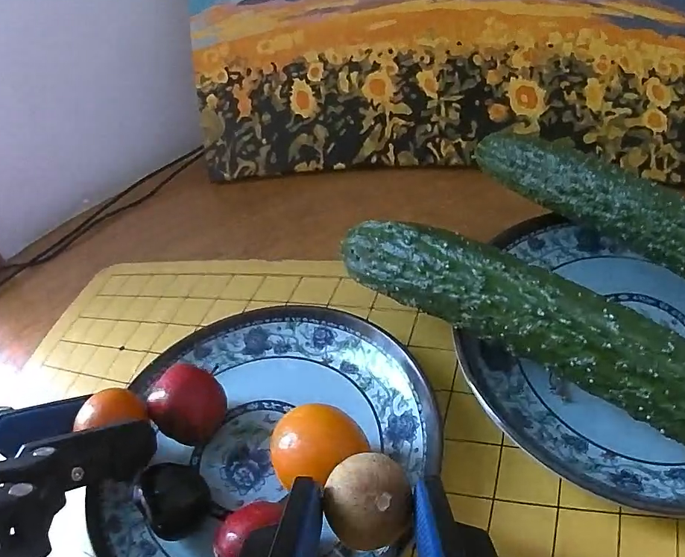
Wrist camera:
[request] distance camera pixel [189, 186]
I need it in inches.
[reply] It's roughly 16.9 inches from the lens.
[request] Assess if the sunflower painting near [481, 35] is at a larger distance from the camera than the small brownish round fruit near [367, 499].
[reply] Yes.
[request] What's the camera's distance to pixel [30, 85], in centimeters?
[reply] Maybe 38.3 centimeters.
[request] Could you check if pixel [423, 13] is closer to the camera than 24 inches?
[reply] Yes.
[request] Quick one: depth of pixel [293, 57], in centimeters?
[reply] Close to 34.7 centimeters.
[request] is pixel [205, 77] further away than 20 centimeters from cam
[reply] Yes.
